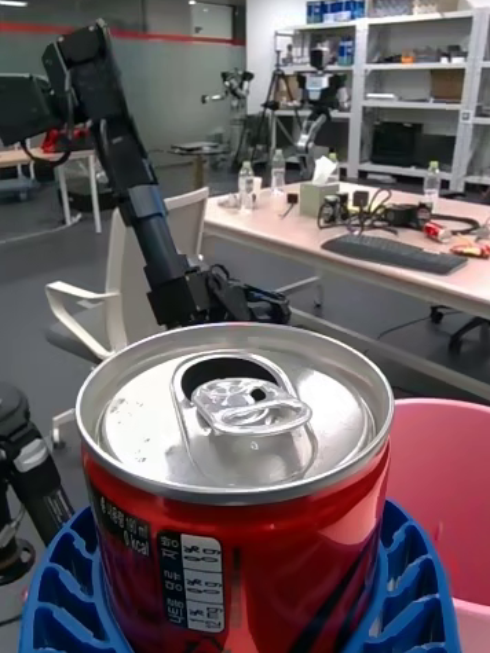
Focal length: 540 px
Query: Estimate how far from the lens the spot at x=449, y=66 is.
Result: About 243.0 in
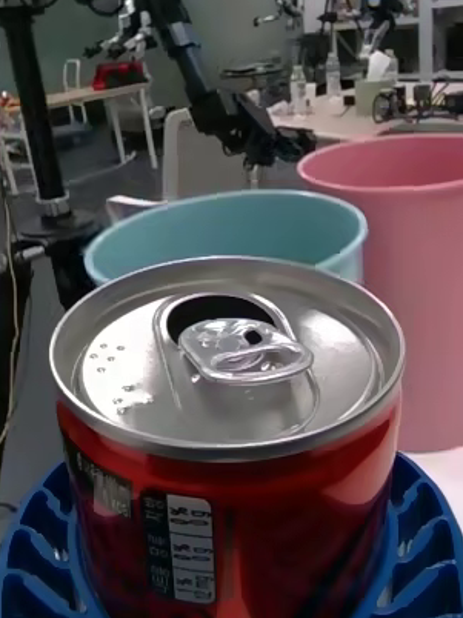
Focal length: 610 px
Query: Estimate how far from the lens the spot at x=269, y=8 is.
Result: About 288.1 in
